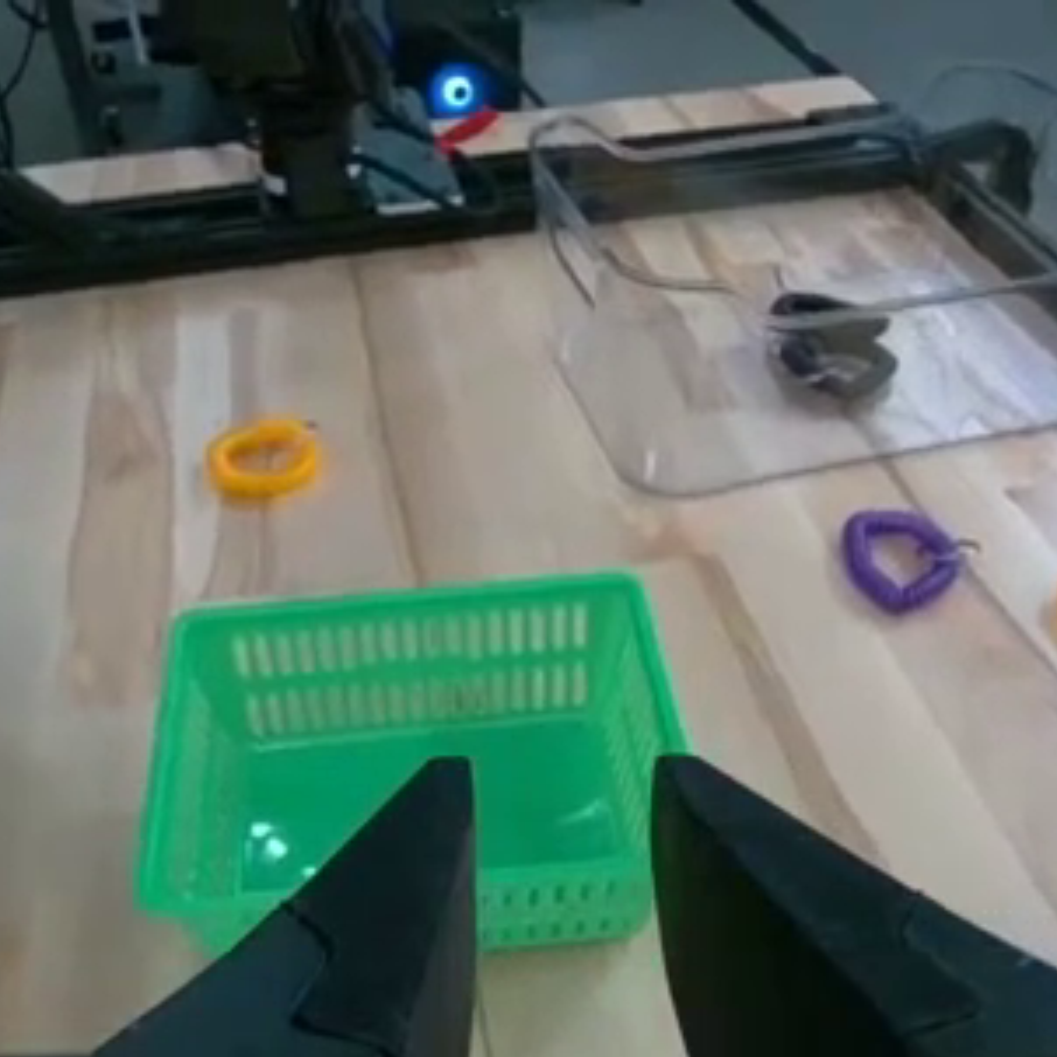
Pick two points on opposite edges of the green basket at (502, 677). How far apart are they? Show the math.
True size ≈ 15.0 cm
Edges: (148, 792), (682, 751)
Size in pixels = √((682 − 148)² + (792 − 751)²) = 536 px
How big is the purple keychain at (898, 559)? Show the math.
True size ≈ 4.6 cm
Edges: (843, 528), (946, 587)
Size in pixels = √((946 − 843)² + (587 − 528)²) = 119 px
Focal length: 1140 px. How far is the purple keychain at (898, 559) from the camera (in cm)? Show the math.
Distance = focal length × true size / size in pixels = 1140 × 4.6 / 119 = 44.1 cm
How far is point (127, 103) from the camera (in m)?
2.72
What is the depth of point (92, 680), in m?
0.43
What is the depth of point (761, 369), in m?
0.45
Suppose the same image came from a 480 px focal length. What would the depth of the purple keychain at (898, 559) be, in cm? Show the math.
Distance = focal length × true size / size in pixels = 480 × 4.6 / 119 = 18.6 cm
